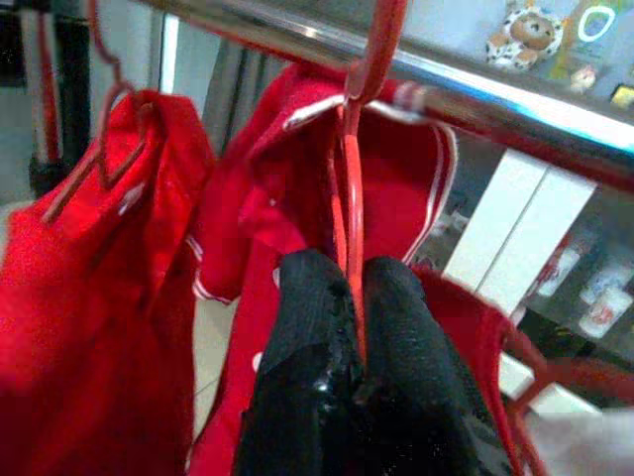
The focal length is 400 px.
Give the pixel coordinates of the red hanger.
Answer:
(353, 164)

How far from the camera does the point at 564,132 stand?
0.310 ft

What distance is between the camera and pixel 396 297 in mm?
74

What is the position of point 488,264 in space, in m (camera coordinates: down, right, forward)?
(0.046, 0.268, 0.621)

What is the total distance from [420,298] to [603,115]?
6.1 centimetres

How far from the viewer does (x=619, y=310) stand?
64.3 cm

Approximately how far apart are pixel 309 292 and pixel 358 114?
4.9 centimetres

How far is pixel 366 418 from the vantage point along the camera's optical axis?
6.0 centimetres

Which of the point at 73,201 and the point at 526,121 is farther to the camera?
the point at 73,201

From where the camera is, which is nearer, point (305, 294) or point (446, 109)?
point (305, 294)

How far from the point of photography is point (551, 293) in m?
0.67

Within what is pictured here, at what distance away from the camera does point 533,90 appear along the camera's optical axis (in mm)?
96

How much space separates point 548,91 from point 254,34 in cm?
9.2

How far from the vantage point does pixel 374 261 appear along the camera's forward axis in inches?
3.43

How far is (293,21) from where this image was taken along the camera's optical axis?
4.97 inches

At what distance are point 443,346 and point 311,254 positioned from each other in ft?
0.11

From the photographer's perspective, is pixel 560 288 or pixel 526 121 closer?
pixel 526 121

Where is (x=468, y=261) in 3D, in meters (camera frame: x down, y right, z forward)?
(0.043, 0.240, 0.634)
